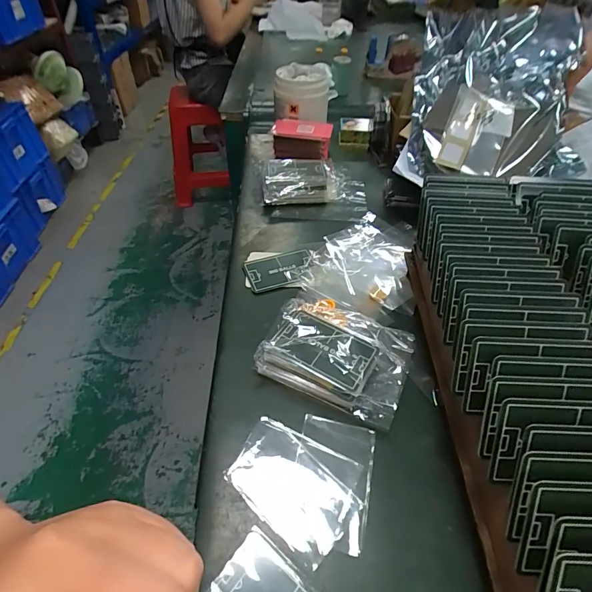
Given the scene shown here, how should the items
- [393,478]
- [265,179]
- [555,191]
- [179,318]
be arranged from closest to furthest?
1. [393,478]
2. [555,191]
3. [265,179]
4. [179,318]

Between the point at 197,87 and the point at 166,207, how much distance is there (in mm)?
583

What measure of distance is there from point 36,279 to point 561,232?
5.695 feet

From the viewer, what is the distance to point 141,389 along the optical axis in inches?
45.91

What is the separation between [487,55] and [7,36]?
186.2 centimetres

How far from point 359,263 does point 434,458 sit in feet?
0.71

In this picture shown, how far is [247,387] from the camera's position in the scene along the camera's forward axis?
328mm

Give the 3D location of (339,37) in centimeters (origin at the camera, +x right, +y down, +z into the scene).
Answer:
(14.1, -84.6, 121.8)

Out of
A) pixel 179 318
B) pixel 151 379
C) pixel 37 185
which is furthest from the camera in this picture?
pixel 37 185

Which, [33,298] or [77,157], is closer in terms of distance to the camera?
[33,298]

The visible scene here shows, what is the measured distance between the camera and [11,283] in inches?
56.89

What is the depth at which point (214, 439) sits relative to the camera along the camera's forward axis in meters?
0.29

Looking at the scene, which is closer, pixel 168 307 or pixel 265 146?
pixel 265 146

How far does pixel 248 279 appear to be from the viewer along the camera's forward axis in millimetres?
422

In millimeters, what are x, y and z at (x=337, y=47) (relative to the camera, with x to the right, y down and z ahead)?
(134, -811, 1212)

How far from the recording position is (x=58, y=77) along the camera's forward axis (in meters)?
1.91

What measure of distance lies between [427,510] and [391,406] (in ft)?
0.26

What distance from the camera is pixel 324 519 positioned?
0.848 feet

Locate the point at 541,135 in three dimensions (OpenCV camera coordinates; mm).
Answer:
(334, -218, 507)

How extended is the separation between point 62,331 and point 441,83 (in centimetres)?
137.1

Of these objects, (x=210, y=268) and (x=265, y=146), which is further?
(x=210, y=268)

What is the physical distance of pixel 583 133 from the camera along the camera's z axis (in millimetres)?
503

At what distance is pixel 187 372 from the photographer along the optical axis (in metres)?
1.22
